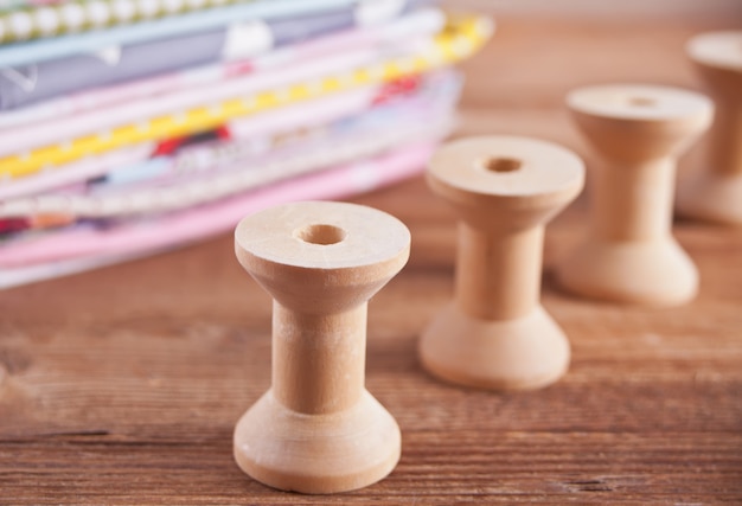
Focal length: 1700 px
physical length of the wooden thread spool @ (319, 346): 4.9 cm
